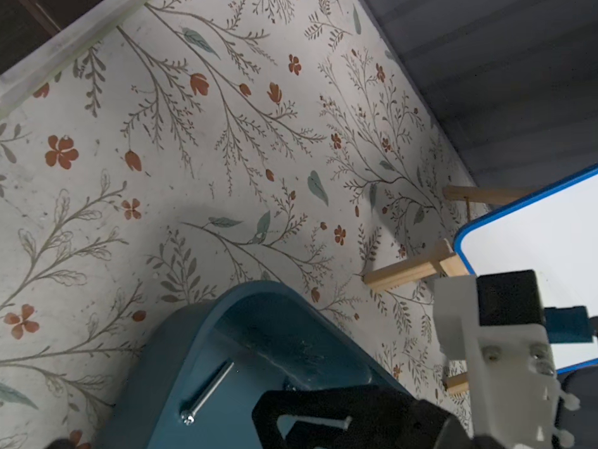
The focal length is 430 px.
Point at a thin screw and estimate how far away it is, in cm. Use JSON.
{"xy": [214, 382], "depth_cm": 25.4}
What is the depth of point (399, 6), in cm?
48.8
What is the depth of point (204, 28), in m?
0.29
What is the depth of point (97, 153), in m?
0.23
